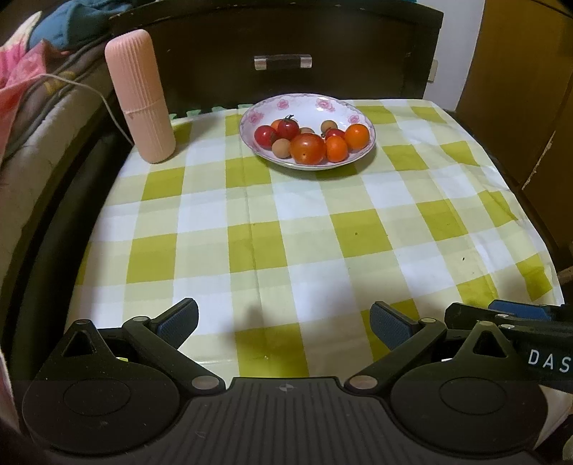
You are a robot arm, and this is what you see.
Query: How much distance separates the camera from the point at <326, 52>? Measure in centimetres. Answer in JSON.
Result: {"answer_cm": 36.6}
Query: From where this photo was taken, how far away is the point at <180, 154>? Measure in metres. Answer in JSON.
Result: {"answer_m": 0.358}
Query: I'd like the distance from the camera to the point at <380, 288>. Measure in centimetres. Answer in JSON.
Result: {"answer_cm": 24.2}
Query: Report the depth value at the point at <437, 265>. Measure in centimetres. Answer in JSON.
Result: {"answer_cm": 25.5}
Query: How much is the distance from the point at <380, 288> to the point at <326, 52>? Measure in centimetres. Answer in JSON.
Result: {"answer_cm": 37.3}
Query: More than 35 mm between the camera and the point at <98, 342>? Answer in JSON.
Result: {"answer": true}
